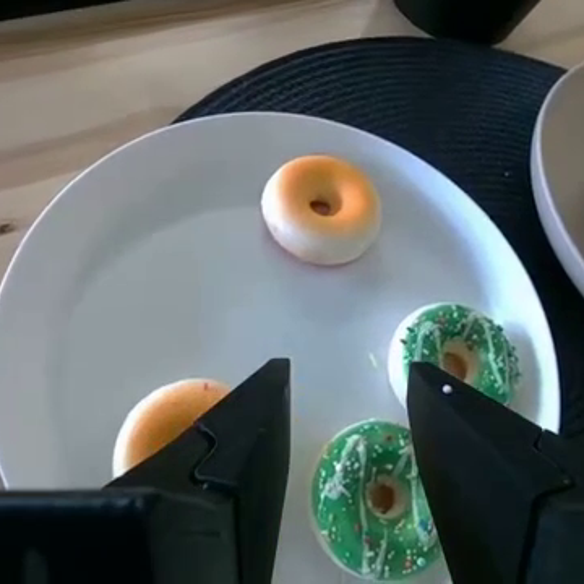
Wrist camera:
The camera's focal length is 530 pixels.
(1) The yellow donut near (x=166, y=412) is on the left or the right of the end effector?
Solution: left
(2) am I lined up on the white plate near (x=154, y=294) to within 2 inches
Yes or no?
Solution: no
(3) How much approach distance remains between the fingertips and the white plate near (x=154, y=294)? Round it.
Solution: about 9 centimetres
